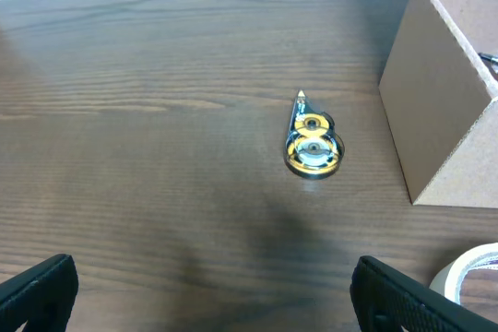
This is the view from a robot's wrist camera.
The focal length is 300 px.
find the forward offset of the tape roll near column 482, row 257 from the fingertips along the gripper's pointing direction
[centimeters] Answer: 5.8 centimeters
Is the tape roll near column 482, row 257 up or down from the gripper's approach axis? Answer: down
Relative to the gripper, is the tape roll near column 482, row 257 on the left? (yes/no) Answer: no
